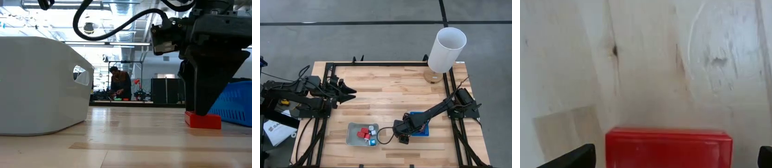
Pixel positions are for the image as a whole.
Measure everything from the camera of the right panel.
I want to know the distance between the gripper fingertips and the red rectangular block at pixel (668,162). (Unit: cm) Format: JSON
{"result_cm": 0.7}
